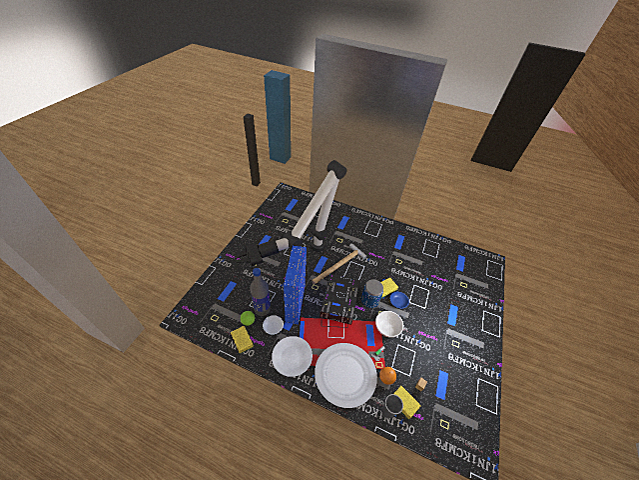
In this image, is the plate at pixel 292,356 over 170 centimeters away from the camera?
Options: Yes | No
No
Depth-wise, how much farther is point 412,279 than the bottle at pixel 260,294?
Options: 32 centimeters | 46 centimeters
32 centimeters
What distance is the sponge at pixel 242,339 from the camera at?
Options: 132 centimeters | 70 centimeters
132 centimeters
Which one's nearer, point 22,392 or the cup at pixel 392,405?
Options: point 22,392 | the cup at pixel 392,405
the cup at pixel 392,405
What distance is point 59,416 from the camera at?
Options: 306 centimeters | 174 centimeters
174 centimeters
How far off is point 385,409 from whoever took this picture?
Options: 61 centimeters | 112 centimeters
112 centimeters
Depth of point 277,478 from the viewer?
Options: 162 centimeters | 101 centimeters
162 centimeters
